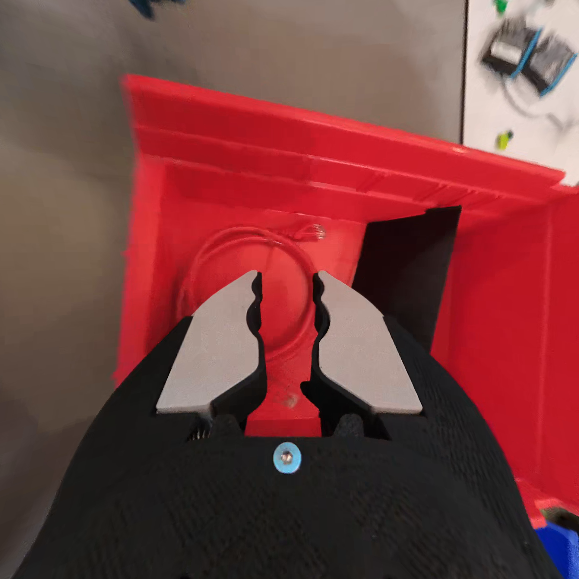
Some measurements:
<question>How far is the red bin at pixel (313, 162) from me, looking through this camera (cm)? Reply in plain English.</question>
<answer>Seen from the camera, the red bin at pixel (313, 162) lies at a depth of 14.7 centimetres.</answer>
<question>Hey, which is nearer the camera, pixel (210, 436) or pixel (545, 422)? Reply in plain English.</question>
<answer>Measured from the camera, the closer of pixel (210, 436) and pixel (545, 422) is pixel (210, 436).</answer>
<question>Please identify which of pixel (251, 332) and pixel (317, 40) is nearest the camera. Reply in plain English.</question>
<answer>Of pixel (251, 332) and pixel (317, 40), the lower depth value goes to pixel (251, 332).</answer>
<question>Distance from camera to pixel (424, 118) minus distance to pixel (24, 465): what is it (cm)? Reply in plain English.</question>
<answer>The distance from the camera to pixel (424, 118) exceeds that to pixel (24, 465) by 6.6 centimetres.</answer>
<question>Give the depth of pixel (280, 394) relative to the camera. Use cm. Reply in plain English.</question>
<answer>In this image, the depth of pixel (280, 394) is roughly 21.4 centimetres.</answer>
